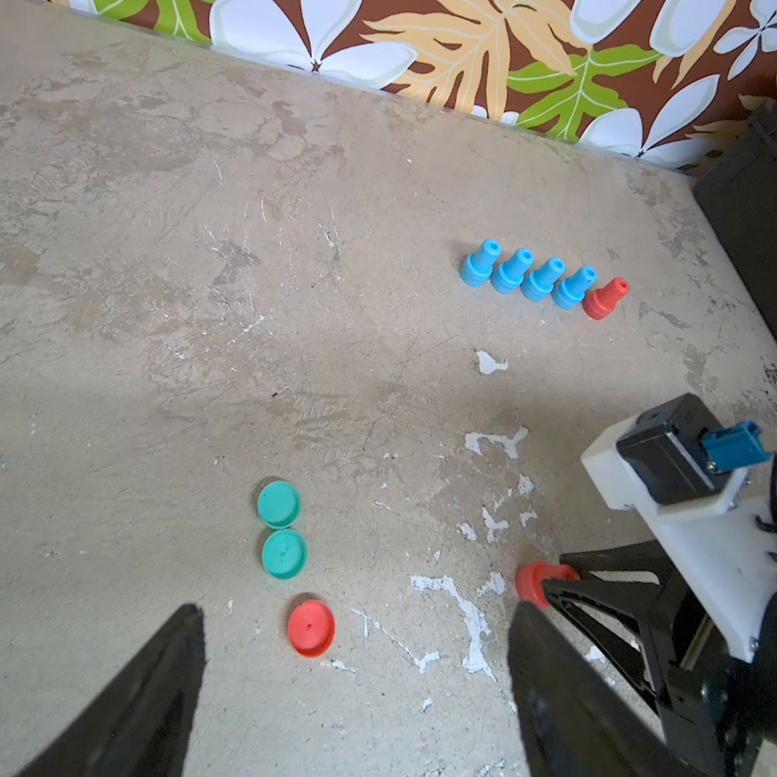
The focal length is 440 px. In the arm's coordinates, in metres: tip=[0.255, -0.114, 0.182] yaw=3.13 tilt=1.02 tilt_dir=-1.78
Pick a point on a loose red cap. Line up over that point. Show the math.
Loose red cap: at (310, 626)
Where the gripper would land: (265, 640)
Error right in the picture: about 0.024 m
Error up in the picture: about 0.007 m
Picture right, in the arm's axes = (cos(yaw), sin(yaw)) = (cos(3.13), sin(3.13)) = (-1.000, 0.012)
Picture up, in the arm's axes = (-sin(yaw), cos(yaw)) = (-0.012, -1.000)
Move = error right * picture right + error up * picture up = 0.024 * (-1.000, 0.012) + 0.007 * (-0.012, -1.000) = (-0.024, -0.007) m
Goal = tip + move = (0.255, -0.114) + (-0.024, -0.007) = (0.231, -0.121) m
Length of the move = sqrt((-0.024)^2 + (-0.007)^2) = 0.025 m
Lined up to begin with (within 0.02 m)? 0.025 >= 0.02, so no
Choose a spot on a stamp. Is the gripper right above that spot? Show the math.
Stamp: at (535, 585)
Where the gripper would land: (265, 640)
Error right in the picture: about 0.166 m
Error up in the picture: about 0.029 m
Picture right, in the arm's axes = (cos(yaw), sin(yaw)) = (cos(3.13), sin(3.13)) = (-1.000, 0.012)
Picture up, in the arm's axes = (-sin(yaw), cos(yaw)) = (-0.012, -1.000)
Move = error right * picture right + error up * picture up = 0.166 * (-1.000, 0.012) + 0.029 * (-0.012, -1.000) = (-0.166, -0.027) m
Goal = tip + move = (0.255, -0.114) + (-0.166, -0.027) = (0.089, -0.141) m
Length of the move = sqrt((-0.166)^2 + (-0.027)^2) = 0.168 m
Lined up (within 0.02 m)? 0.168 >= 0.02, so no
